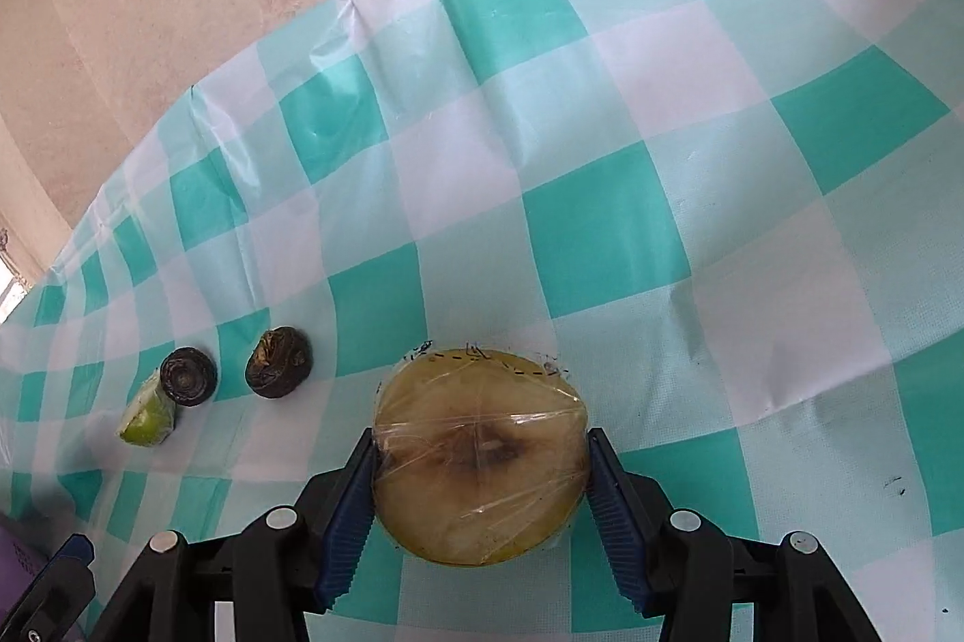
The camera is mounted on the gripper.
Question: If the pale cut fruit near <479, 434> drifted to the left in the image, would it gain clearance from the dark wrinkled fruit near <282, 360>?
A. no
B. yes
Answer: A

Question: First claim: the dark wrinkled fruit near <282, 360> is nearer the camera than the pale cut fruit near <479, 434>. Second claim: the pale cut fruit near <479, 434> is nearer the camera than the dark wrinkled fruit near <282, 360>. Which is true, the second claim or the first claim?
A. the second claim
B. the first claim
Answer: A

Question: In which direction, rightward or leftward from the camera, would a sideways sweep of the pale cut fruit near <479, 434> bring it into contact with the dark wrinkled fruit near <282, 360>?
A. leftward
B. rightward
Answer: A

